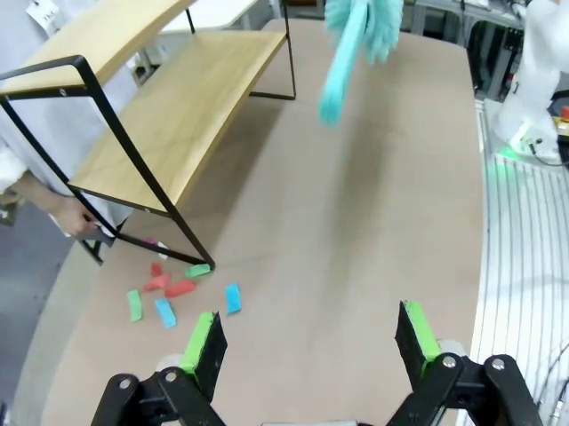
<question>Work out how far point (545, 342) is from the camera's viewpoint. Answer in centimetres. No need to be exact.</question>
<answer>47cm</answer>
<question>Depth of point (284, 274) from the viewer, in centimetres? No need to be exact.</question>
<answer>46cm</answer>
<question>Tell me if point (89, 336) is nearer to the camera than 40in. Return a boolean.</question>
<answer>true</answer>
